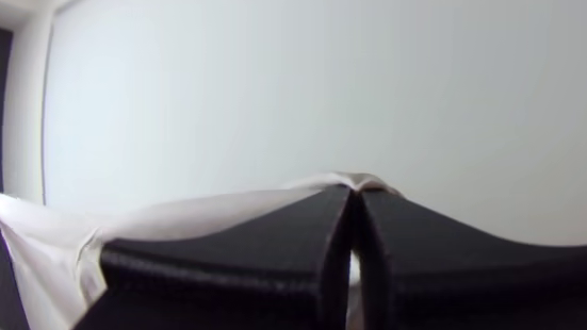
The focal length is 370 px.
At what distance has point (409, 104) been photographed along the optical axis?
0.556m

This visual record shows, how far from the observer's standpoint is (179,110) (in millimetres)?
760

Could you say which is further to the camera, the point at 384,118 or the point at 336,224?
the point at 384,118

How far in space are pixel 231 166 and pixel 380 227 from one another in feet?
2.113

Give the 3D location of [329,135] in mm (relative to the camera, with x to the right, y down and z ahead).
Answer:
(61, -49, 614)

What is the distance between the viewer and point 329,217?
73mm

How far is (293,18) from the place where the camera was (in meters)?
0.643

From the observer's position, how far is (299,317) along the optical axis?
0.042 m

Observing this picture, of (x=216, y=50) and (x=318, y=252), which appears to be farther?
(x=216, y=50)

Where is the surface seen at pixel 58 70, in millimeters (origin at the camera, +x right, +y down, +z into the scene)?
(-823, -270, 1041)

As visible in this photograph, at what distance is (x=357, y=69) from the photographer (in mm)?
592

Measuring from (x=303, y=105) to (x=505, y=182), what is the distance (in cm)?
36.2

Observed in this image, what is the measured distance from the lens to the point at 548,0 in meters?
0.444

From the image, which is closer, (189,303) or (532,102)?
(189,303)

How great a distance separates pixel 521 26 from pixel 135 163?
84.8 centimetres

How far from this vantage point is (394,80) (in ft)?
1.855

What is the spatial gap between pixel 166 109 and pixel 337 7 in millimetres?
429

